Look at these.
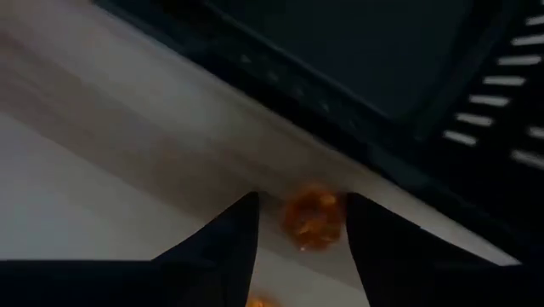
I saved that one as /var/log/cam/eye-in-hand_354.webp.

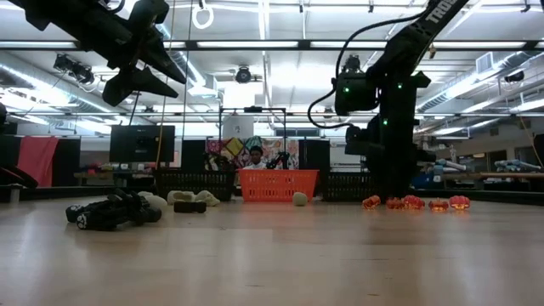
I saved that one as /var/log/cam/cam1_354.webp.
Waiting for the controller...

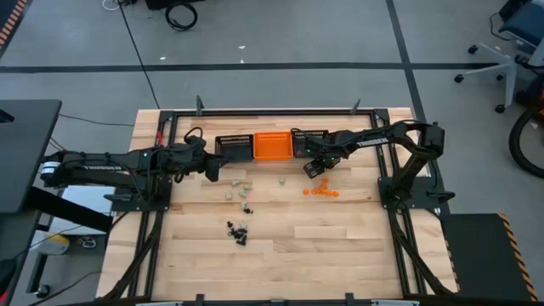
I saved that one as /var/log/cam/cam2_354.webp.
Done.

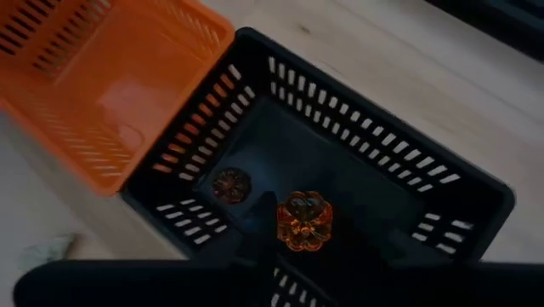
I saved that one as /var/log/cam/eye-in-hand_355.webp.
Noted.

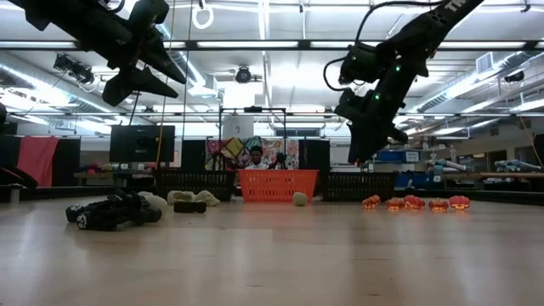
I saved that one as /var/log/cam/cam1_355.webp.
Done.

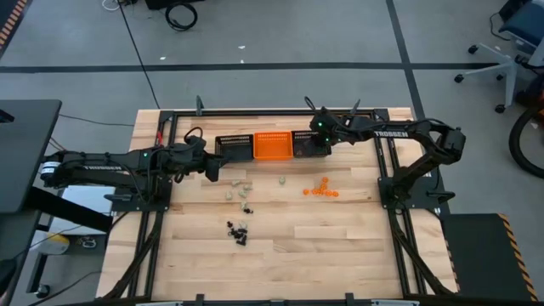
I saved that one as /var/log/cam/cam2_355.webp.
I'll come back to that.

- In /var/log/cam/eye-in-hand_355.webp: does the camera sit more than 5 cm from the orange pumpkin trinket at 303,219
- yes
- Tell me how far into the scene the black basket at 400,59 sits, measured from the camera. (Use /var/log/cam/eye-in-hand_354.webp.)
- 9.7 cm
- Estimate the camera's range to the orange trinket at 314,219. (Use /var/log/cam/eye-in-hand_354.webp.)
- 10.6 cm
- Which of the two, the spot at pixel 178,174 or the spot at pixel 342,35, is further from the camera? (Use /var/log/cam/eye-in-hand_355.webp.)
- the spot at pixel 342,35
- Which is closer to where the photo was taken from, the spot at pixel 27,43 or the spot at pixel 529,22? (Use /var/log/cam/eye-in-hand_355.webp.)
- the spot at pixel 529,22
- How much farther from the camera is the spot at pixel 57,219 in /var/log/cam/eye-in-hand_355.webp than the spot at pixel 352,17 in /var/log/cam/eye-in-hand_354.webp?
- 11.1 cm
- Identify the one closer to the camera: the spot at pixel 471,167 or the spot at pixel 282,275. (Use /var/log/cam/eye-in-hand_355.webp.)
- the spot at pixel 471,167
